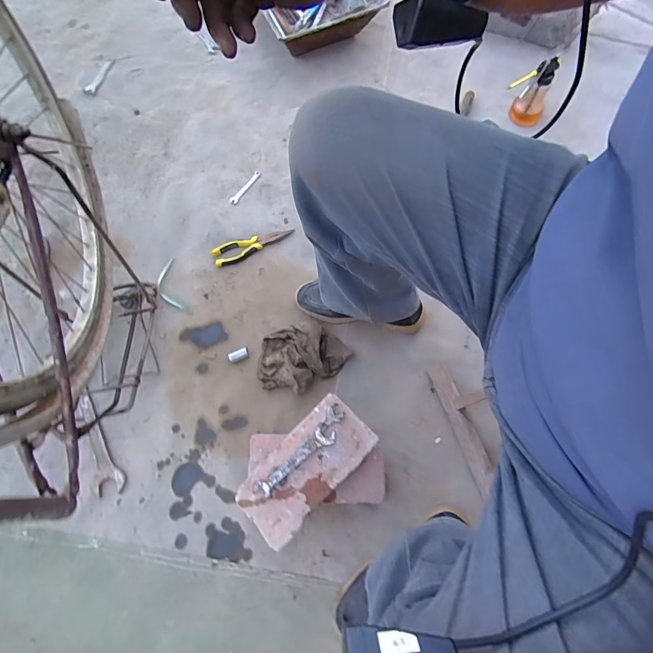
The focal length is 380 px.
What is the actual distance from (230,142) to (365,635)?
3.428ft

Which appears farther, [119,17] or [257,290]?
[119,17]

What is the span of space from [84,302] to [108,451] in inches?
11.14

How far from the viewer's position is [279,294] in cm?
84.6

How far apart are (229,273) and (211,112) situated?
19.47 inches

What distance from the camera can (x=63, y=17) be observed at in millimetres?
1136

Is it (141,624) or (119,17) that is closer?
(141,624)

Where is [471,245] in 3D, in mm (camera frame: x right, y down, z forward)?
(141, -79, 371)

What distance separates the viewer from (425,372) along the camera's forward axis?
2.560 feet

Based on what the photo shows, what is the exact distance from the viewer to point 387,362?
786mm

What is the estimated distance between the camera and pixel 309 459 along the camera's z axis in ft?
2.008

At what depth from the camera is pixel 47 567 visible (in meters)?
0.651

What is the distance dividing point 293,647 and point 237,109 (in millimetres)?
1185

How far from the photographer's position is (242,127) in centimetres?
100.8

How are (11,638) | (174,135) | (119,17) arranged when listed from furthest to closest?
(119,17), (174,135), (11,638)

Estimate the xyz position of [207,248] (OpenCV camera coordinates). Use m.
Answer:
(-0.273, -0.178, 0.875)

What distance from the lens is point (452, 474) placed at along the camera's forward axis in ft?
2.327

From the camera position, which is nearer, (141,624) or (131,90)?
(141,624)

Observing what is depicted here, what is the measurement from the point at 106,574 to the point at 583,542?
72.2 cm

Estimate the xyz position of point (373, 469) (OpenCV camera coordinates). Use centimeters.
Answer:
(8.2, 24.8, 66.3)

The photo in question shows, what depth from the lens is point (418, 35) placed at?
0.284 m

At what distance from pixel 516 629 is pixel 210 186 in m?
0.956

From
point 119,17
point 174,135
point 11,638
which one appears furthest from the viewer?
point 119,17
